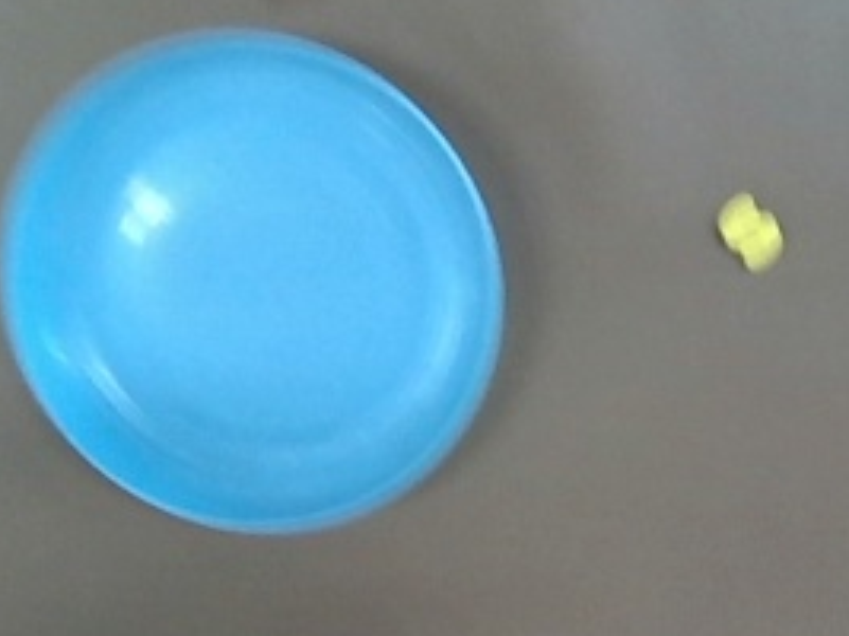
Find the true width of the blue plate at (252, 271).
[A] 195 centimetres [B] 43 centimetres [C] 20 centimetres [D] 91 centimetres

C

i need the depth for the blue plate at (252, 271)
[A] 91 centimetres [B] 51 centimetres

B

